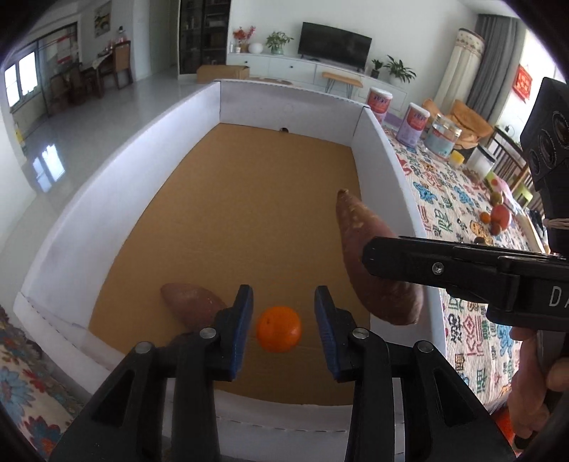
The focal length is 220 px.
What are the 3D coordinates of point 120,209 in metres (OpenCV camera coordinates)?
(-0.181, -0.029, 0.197)

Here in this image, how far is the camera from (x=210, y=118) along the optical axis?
367mm

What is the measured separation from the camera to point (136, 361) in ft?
0.17

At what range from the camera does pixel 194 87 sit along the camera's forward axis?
2.16 m

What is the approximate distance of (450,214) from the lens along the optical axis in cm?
34.9

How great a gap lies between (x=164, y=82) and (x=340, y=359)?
3732 millimetres

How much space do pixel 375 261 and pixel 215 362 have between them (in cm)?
7.6

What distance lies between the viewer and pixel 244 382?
0.16 m

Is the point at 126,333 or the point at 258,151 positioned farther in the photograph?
the point at 258,151

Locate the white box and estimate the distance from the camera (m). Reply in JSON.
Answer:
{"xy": [117, 185], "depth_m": 0.183}

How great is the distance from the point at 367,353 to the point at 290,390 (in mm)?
134

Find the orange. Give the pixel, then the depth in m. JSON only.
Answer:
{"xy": [278, 333], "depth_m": 0.095}

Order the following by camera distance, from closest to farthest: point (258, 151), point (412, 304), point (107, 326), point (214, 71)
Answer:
point (412, 304) → point (107, 326) → point (258, 151) → point (214, 71)

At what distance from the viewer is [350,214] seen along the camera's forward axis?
12.7 centimetres

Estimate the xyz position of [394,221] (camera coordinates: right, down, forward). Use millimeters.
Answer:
(112, -14, 198)

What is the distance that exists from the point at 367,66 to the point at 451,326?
299.6cm

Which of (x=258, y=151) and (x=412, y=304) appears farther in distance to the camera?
(x=258, y=151)

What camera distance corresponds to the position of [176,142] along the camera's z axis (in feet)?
0.93

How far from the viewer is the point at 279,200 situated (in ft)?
0.95
